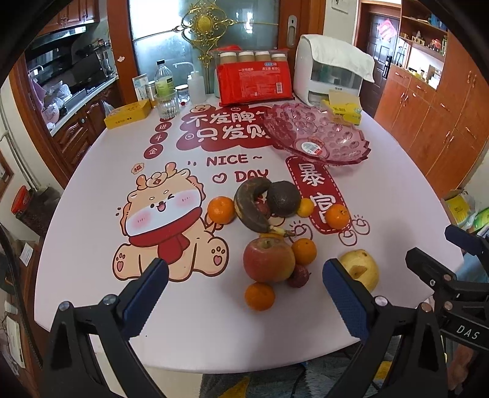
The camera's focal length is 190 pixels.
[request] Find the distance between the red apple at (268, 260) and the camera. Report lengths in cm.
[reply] 21
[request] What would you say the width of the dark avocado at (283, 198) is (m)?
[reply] 0.06
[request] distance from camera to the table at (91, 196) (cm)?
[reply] 35
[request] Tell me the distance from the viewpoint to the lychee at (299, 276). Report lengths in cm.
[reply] 23
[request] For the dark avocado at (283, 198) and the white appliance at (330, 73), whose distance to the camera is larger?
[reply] white appliance
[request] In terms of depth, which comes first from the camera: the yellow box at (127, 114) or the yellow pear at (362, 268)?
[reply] yellow pear
